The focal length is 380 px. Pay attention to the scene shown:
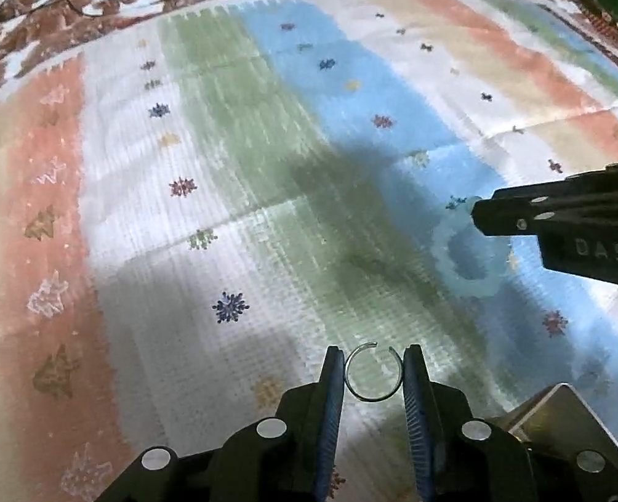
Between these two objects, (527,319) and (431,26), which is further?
(431,26)

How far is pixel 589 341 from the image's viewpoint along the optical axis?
0.218 metres

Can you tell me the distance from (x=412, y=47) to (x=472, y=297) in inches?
13.93

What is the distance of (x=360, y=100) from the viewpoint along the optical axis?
1.171 feet

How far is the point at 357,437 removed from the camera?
0.635ft

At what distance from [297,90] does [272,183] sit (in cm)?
13.1

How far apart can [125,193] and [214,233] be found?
95 millimetres

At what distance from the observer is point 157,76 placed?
1.249ft

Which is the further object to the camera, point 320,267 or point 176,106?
point 176,106

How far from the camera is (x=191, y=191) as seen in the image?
0.947ft

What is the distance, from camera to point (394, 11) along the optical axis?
50.3cm

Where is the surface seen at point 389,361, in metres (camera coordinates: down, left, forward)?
(0.067, -0.048, 0.219)

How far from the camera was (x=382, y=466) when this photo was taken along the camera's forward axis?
18.4cm

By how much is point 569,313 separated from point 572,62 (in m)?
0.531

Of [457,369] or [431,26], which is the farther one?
[431,26]

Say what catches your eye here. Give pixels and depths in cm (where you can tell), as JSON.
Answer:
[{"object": "thin silver ring", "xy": [371, 373]}, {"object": "cloth", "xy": [244, 138], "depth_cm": 32.4}, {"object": "metal box", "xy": [570, 415], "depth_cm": 14.1}]

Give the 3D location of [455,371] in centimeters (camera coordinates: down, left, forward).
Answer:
(7.5, -8.9, 21.4)

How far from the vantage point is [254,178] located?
29.8 cm
